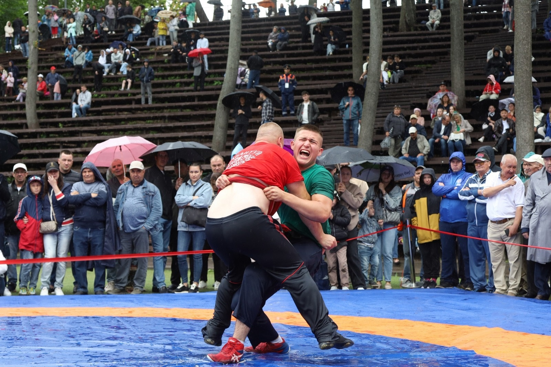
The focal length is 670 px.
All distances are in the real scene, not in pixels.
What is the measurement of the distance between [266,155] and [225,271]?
6.33 m

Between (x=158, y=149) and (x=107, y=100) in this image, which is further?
(x=107, y=100)

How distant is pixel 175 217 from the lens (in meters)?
11.1

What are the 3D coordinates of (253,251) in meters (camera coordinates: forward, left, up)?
(4.52, 0.14, -0.45)

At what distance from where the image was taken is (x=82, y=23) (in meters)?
33.0

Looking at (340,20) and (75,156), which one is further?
(340,20)

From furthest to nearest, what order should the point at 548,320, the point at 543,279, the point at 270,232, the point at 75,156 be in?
the point at 75,156, the point at 543,279, the point at 548,320, the point at 270,232

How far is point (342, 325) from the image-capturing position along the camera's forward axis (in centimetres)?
643

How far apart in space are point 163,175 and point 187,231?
4.50ft

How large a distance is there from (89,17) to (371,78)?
18978mm

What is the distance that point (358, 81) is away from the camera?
73.5ft

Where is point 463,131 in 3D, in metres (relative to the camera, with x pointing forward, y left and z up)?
(16.64, -4.63, 1.28)

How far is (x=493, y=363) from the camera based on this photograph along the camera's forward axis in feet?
15.1

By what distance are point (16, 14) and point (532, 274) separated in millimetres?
43739

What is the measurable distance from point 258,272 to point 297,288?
294 mm

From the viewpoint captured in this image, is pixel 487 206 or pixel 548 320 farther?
pixel 487 206

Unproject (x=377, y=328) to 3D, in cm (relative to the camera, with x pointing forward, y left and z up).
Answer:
(623, -95, -134)

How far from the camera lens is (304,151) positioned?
16.5 feet

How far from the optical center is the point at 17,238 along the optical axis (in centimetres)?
1118

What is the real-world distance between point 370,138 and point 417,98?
4.87m

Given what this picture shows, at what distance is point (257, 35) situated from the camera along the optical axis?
3047cm

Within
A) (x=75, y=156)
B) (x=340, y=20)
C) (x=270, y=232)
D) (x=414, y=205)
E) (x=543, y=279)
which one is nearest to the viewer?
(x=270, y=232)

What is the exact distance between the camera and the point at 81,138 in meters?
23.2
